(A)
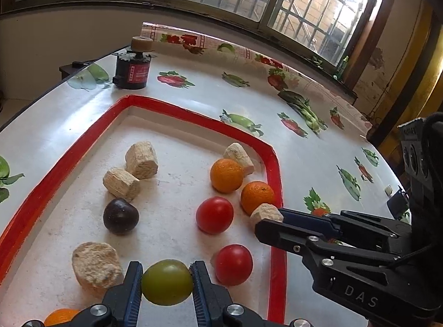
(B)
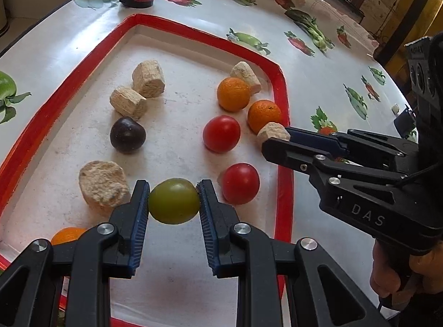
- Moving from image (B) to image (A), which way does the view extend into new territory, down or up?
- up
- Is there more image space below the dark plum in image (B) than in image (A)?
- yes
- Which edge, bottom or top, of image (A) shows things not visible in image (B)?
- top
